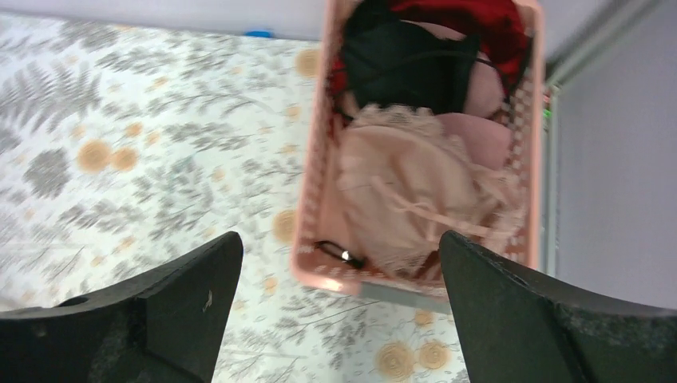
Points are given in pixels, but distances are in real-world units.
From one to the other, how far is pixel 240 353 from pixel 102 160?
0.286m

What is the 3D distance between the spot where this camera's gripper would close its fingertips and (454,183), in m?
0.185

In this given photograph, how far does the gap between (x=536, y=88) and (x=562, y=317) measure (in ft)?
1.030

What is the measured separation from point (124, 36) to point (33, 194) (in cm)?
22.9

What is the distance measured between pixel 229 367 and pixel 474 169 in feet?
1.068

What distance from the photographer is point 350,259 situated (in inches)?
14.45

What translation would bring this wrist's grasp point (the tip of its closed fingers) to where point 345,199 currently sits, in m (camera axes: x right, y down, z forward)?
(0.004, -0.014, 0.194)

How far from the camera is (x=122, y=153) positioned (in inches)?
16.51

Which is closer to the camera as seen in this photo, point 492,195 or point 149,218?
point 492,195

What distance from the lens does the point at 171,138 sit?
419 millimetres

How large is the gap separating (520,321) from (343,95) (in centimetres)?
30.9

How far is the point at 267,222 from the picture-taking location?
39.5cm

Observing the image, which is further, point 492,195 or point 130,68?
point 130,68

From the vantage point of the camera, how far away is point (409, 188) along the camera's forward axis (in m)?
0.320

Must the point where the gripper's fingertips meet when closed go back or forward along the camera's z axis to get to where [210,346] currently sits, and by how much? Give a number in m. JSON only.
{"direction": "back", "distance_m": 0.036}

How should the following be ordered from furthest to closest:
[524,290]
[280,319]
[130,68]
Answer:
[130,68] → [280,319] → [524,290]

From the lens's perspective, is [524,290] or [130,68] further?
[130,68]

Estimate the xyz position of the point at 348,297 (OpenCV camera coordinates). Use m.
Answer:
(0.007, 0.111, 0.375)

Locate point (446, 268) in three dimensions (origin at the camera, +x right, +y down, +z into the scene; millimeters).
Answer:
(42, 30, 139)

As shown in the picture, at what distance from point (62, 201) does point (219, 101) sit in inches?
8.84

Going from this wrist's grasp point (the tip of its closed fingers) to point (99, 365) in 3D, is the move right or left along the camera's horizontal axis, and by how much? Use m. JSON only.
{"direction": "left", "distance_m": 0.044}

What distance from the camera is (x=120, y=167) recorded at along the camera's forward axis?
1.367ft

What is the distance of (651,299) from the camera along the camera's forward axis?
0.266 m

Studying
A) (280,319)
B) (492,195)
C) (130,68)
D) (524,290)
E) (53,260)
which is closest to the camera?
(524,290)

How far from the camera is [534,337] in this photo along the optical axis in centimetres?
7.6

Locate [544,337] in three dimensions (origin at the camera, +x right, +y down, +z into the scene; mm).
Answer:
(43, 30, 72)

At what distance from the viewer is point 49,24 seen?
45.7cm
